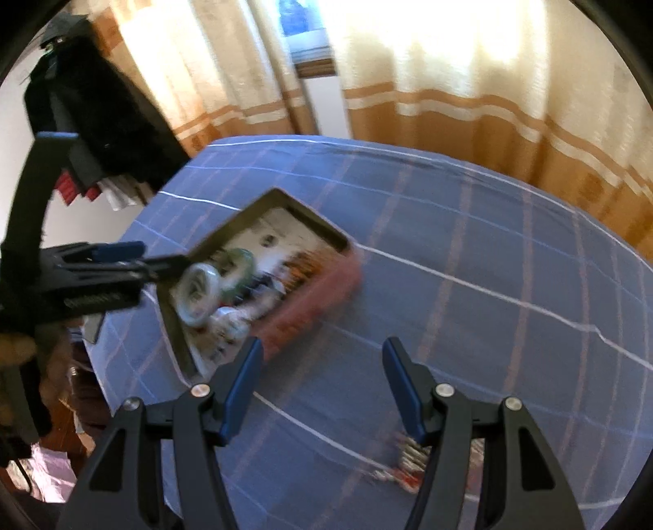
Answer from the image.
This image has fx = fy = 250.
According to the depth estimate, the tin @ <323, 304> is 227 mm from the camera.
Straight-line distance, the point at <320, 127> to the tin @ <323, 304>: 843 mm.
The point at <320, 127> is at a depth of 824 mm.
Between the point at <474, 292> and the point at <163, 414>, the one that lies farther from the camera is the point at <474, 292>.
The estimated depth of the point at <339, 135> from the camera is 818 mm.
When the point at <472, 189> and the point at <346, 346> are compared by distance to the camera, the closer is the point at <346, 346>.
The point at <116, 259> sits 173 mm from the camera.
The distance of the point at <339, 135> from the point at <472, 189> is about 702 mm.
